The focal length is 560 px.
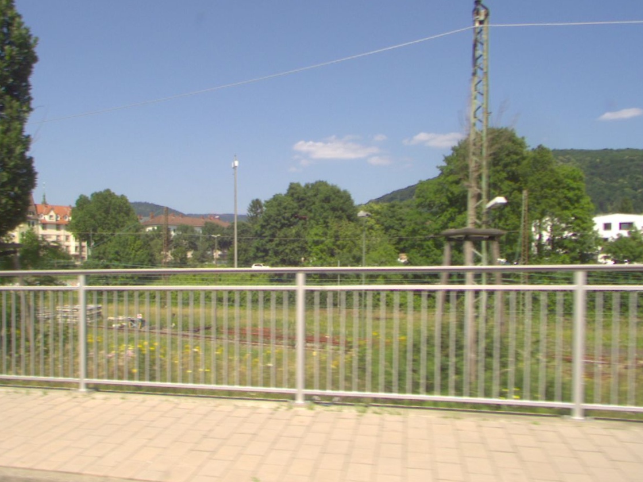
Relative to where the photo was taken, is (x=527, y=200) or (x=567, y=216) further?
(x=567, y=216)

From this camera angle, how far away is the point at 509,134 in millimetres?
7147

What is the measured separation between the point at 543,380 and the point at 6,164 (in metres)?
7.68

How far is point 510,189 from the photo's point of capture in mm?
82434

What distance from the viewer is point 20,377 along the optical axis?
6982 millimetres

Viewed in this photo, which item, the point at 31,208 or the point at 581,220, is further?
the point at 581,220

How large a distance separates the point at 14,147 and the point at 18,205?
845 mm

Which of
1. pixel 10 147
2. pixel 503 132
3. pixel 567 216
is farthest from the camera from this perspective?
pixel 567 216

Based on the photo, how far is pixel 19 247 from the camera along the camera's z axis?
8.50 m

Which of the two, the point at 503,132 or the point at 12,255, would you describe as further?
the point at 12,255

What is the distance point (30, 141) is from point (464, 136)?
635 cm

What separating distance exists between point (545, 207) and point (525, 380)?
7644 cm

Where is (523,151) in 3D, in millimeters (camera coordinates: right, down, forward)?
(27928, -11953, 84415)

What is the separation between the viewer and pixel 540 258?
79463 mm

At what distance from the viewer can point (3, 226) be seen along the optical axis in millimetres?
8183

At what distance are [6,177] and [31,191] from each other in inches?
29.7

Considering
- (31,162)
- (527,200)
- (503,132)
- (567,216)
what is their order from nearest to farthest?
(503,132) → (31,162) → (527,200) → (567,216)

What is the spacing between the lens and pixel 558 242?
77.7 meters

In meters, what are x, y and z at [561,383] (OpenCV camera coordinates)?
(2.40, 1.40, 6.02)

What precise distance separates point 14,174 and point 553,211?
7715 cm

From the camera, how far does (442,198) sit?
82.4m

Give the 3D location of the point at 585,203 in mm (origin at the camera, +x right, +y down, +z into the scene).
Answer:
(34777, -4556, 80791)

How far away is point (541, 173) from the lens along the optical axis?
79.6 metres
